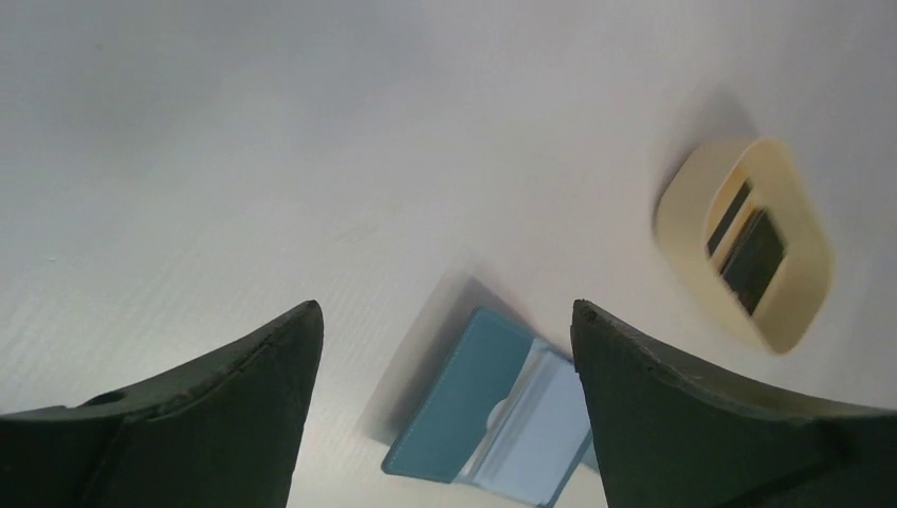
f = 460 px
Question: Which way does the beige tray at 727,161 travel if it's shoved inward, toward the photo's middle, left or right? Answer in JSON.
Answer: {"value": "left"}

Question: Should a planner that only sees the right half of the picture be able to grasp the beige tray at 727,161? Answer in JSON.
Answer: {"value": "yes"}

